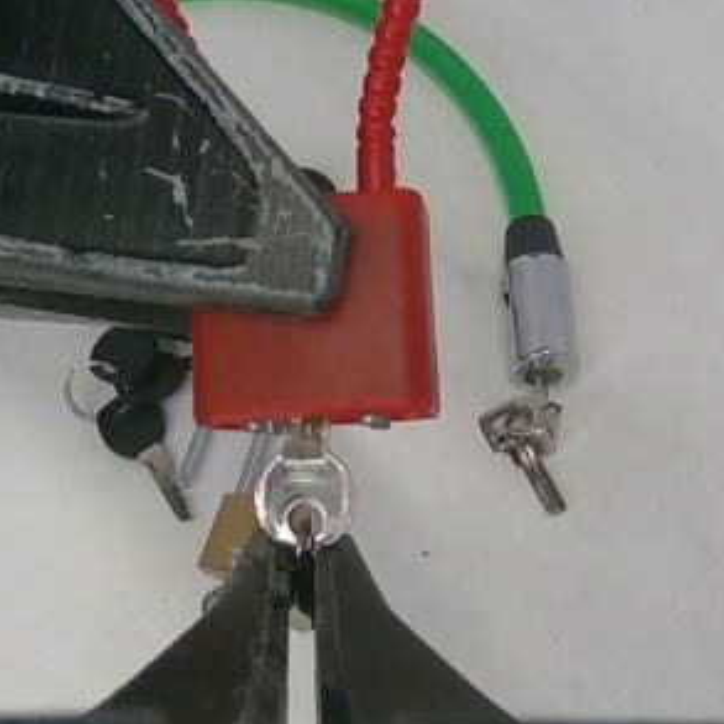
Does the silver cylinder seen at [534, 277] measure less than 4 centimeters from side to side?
Yep
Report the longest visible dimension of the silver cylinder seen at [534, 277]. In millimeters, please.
It's about 43 millimeters long.
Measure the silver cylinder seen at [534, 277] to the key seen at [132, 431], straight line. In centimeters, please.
Estimated: 14.3 centimeters.
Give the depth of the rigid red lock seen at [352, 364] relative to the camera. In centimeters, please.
Depth: 12.8 centimeters.
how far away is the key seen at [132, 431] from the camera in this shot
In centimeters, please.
That's 32.8 centimeters.
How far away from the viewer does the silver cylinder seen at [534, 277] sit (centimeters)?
Approximately 31.2 centimeters.
